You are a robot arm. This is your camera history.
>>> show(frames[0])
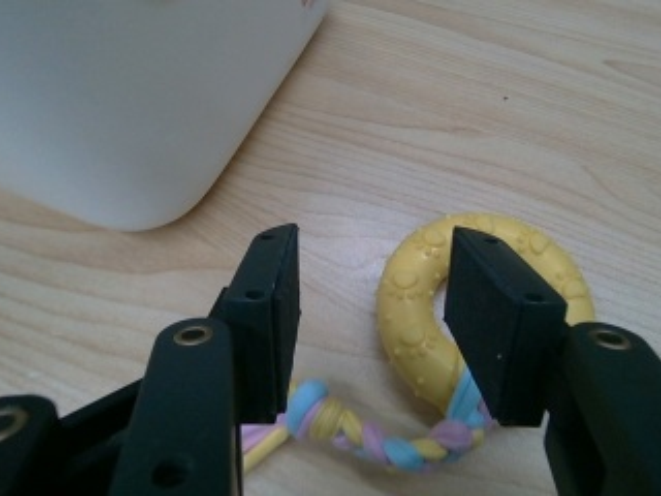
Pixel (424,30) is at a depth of twenty-two centimetres.
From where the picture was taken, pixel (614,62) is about twenty centimetres away.
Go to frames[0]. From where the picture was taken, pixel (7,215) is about nineteen centimetres away.
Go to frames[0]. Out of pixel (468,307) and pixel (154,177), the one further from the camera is pixel (154,177).
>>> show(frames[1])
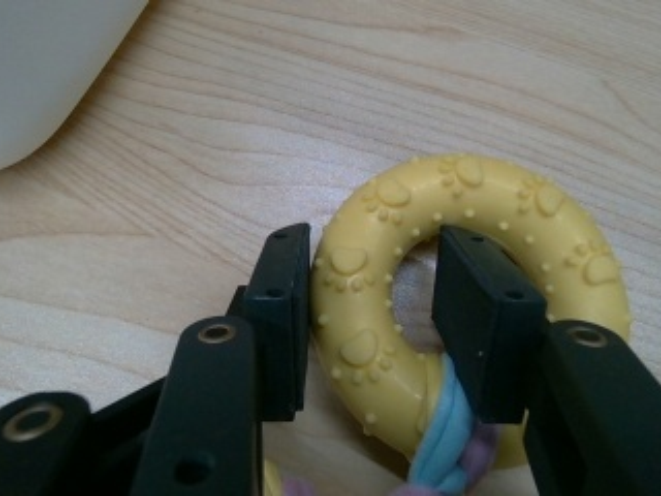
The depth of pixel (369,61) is thirteen centimetres.
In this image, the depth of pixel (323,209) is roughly twelve centimetres.
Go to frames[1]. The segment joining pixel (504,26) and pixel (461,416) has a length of twelve centimetres.
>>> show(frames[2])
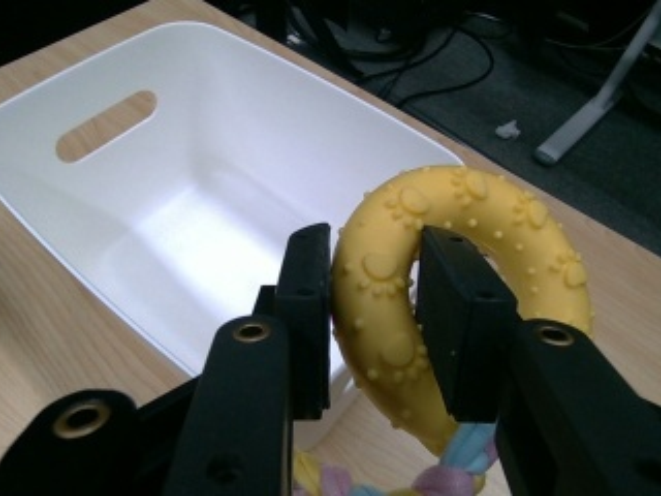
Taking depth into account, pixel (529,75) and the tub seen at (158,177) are one hundred sixty-two centimetres apart.
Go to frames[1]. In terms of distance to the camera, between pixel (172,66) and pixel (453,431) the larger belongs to pixel (172,66).
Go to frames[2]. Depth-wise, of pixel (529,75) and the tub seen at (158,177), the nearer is the tub seen at (158,177).
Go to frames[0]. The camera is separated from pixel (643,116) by nineteen centimetres.
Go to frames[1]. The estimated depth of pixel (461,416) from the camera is seven centimetres.
